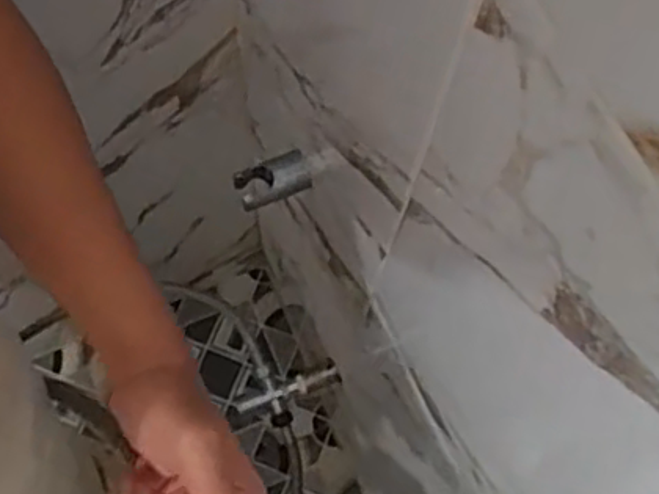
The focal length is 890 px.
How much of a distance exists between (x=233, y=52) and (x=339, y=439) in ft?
2.101

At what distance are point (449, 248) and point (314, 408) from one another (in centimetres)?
85.6

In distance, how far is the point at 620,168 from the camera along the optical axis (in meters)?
0.242

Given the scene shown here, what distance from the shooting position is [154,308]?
40.5 cm

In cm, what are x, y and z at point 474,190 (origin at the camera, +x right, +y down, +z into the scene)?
(5.6, -2.2, 35.0)

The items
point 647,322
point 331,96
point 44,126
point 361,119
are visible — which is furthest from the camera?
point 331,96

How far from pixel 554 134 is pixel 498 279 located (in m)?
0.108

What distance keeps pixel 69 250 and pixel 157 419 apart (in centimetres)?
8.5

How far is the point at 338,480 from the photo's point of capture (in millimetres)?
1211

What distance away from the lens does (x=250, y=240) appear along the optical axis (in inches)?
46.09

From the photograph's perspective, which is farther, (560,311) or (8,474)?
(8,474)

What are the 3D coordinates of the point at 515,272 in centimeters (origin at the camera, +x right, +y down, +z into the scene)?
(7.0, 0.9, 34.5)

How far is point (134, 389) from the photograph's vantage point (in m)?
0.392

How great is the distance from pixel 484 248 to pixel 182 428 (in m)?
0.146

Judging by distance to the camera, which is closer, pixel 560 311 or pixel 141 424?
pixel 560 311

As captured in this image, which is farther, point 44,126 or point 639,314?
point 44,126

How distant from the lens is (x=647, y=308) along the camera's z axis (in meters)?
0.261

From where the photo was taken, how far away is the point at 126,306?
401 mm

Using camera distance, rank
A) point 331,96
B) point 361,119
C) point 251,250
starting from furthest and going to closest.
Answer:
point 251,250 → point 331,96 → point 361,119

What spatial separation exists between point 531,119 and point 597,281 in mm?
54

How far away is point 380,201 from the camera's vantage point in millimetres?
499

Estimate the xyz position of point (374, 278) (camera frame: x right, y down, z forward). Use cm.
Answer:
(2.9, 2.0, 58.6)

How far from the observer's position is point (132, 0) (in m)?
0.616
